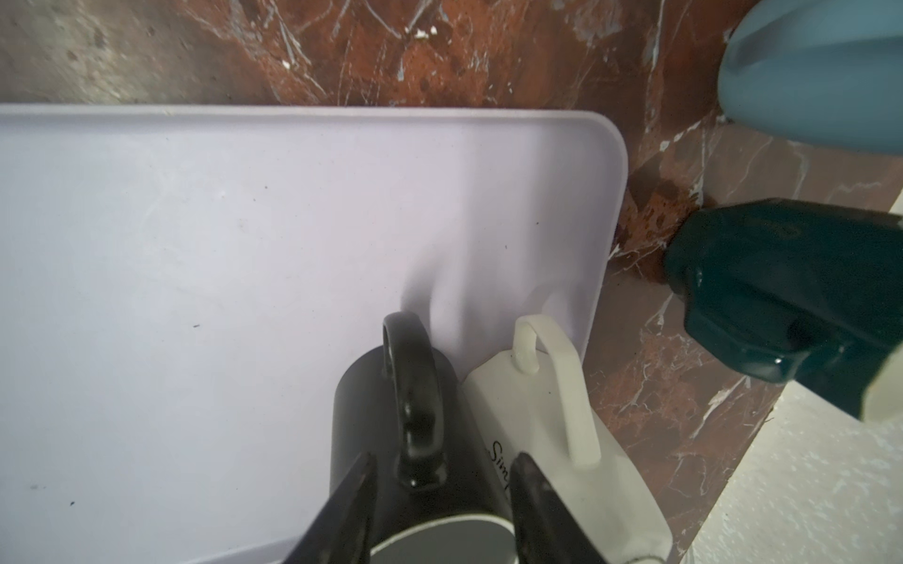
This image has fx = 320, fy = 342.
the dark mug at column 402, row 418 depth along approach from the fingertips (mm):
21
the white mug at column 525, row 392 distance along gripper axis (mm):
75
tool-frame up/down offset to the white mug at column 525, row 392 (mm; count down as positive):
47
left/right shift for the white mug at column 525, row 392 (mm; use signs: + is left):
-51
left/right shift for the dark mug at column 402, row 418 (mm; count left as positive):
12
